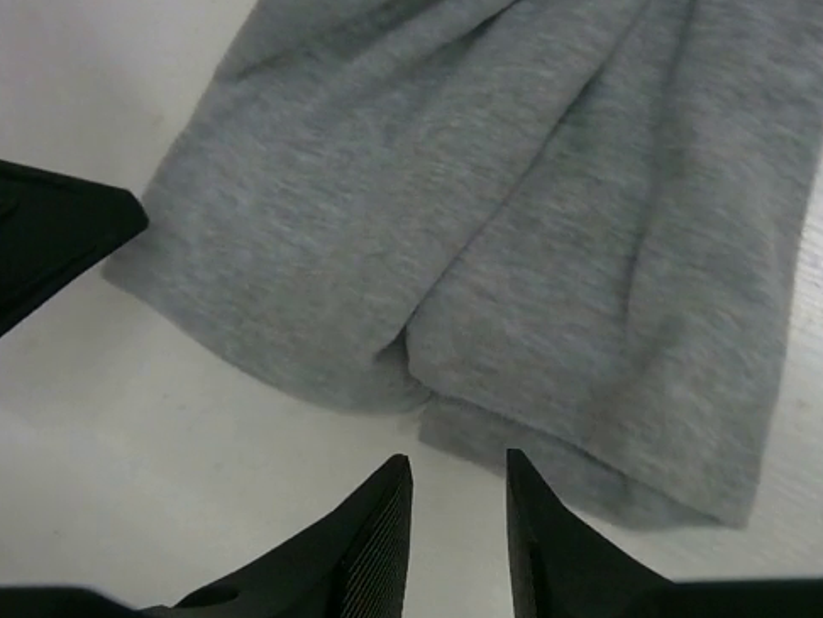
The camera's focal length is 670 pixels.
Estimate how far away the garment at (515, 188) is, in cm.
21.6
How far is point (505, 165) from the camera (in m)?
0.196
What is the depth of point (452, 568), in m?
0.215
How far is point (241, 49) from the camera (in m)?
0.216
